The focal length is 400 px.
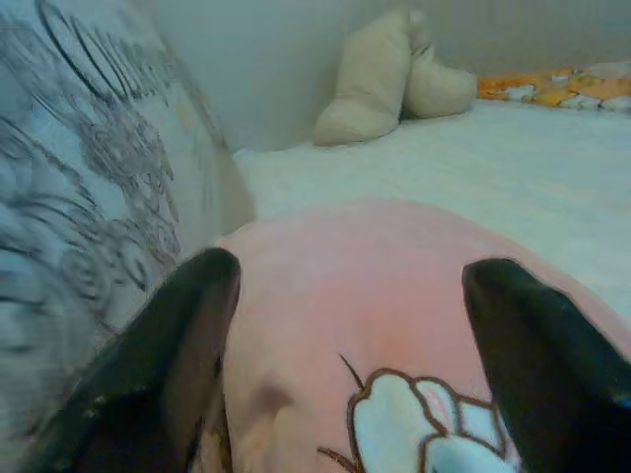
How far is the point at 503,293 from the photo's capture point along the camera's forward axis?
8.6cm

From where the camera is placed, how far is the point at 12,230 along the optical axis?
113 mm

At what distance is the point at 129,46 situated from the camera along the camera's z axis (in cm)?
40.5

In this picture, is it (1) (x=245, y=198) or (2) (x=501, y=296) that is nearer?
(2) (x=501, y=296)

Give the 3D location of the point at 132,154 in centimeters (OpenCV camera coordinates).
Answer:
(-11.7, -5.1, 25.2)

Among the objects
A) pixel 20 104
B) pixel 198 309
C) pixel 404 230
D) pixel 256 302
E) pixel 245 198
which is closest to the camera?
pixel 198 309

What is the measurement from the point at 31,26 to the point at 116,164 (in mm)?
72

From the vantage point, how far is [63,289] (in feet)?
0.407

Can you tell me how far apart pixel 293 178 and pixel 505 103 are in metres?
0.681

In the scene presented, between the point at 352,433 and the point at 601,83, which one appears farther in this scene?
the point at 601,83

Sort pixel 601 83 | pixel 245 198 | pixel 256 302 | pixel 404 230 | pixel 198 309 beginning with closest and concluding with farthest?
pixel 198 309, pixel 256 302, pixel 404 230, pixel 245 198, pixel 601 83

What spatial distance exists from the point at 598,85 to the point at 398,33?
54.8cm

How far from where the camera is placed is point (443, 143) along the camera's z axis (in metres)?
0.902

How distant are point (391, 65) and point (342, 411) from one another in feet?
3.480

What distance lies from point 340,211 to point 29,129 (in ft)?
0.739

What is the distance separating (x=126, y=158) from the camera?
0.238 m

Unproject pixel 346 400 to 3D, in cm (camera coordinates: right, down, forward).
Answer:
(1.2, 6.9, 16.8)

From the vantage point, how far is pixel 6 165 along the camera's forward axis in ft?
0.411

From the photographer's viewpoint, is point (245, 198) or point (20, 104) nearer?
point (20, 104)

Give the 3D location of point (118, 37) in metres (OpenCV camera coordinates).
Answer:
(-0.186, -0.184, 0.372)

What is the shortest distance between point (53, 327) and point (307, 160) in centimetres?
90.8

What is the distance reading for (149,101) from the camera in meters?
0.376

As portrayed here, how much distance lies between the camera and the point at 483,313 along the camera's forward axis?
9.5 cm
